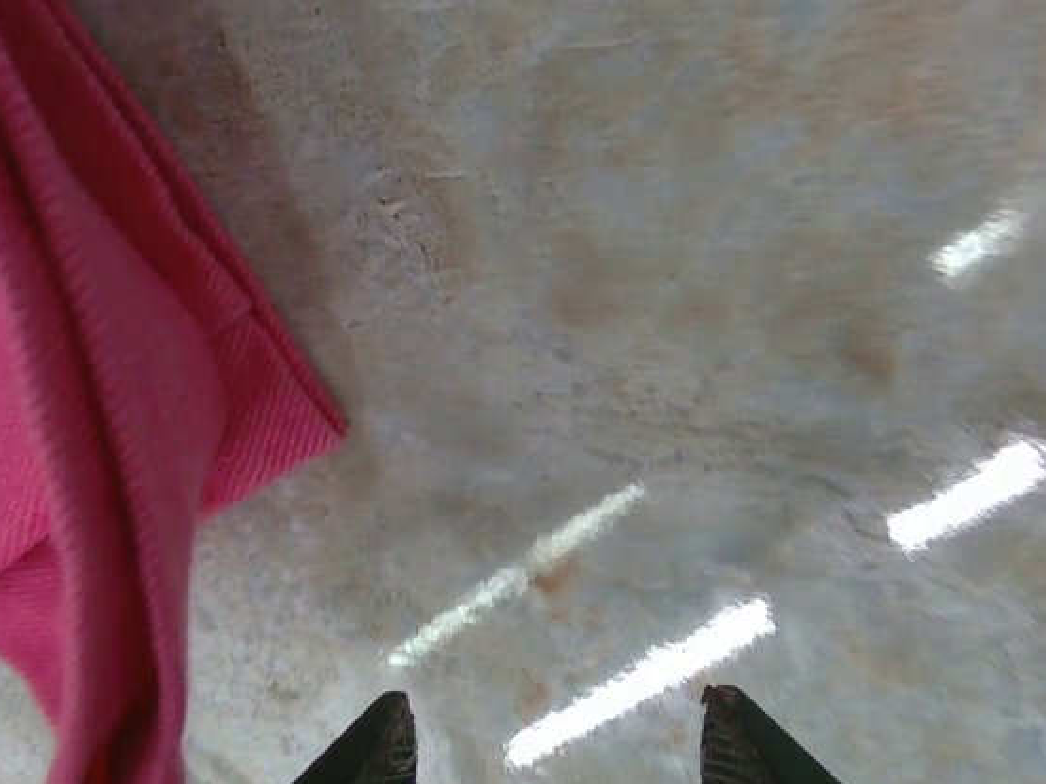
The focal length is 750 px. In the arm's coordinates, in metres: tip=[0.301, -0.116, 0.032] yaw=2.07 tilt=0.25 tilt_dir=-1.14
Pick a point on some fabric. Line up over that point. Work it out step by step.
Fabric: pixel (122, 388)
Going straight down, the gripper lands at: (598, 610)
Offset right in the image ≈ -0.043 m
Offset up in the image ≈ 0.046 m
Image right, in the arm's axes = (cos(yaw), sin(yaw)) = (cos(2.07), sin(2.07)) = (-0.479, 0.878)
Image up, in the arm's axes = (-sin(yaw), cos(yaw)) = (-0.878, -0.479)
Move = offset right × image right + offset up × image up = -0.043 × (-0.479, 0.878) + 0.046 × (-0.878, -0.479) = (-0.020, -0.060) m
Goal = tip + move = (0.301, -0.116) + (-0.020, -0.060) = (0.281, -0.176) m
Length of the move = √((-0.020)² + (-0.060)²) = 0.063 m
Lined up before the move (within 0.02 m)? 0.063 ≥ 0.02, so no
